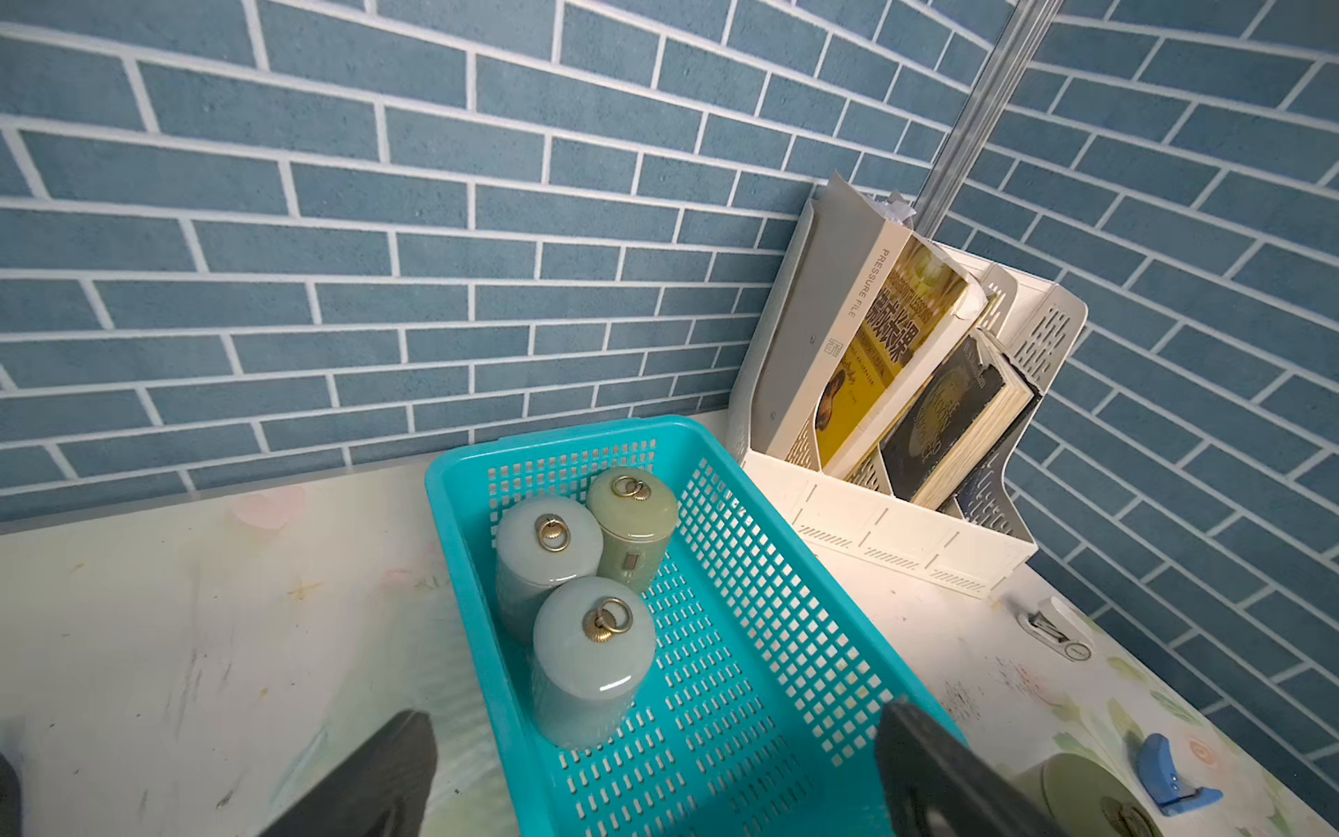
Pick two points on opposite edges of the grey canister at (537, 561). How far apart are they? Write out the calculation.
Real size ~ 6.3 cm
Edge pixels: (498, 525), (561, 583)
Size in pixels = sqrt((561 - 498)**2 + (583 - 525)**2) = 86 px
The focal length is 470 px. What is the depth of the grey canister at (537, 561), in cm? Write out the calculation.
Depth = focal length * real size / size in pixels = 470 * 6.3 / 86 = 34.4 cm
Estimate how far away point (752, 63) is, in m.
0.44
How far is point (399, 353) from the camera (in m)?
0.45
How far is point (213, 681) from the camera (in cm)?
31.8
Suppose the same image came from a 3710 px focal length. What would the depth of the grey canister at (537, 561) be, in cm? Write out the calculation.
Depth = focal length * real size / size in pixels = 3710 * 6.3 / 86 = 271.8 cm
